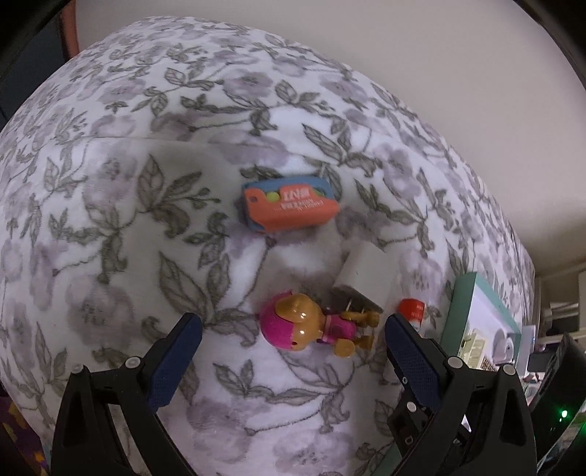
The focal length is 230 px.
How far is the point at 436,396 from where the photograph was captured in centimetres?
5.4

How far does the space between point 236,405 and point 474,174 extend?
0.49 m

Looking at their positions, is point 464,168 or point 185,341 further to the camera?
point 464,168

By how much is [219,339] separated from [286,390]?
6.2 cm

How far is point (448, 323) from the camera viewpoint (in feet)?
0.64

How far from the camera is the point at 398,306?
18.3 cm

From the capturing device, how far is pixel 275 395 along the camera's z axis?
0.461 feet

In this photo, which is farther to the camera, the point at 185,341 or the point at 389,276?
the point at 389,276

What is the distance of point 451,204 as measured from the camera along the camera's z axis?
0.809 feet

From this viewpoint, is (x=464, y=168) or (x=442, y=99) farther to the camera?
(x=464, y=168)

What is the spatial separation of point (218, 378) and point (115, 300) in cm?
9.5

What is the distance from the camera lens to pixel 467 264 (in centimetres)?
23.1

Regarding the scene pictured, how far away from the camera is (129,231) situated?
140 millimetres

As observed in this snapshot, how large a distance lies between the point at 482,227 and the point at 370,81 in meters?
0.30

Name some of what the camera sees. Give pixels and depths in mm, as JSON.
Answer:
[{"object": "flowered blanket", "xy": [110, 220], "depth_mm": 137}, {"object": "white plug adapter", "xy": [366, 275], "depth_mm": 153}]

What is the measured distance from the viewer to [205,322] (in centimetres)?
14.2

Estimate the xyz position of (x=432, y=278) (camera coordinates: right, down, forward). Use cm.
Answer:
(15.1, 2.9, 20.6)

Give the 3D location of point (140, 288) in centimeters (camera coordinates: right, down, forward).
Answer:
(-10.9, 2.7, 13.4)
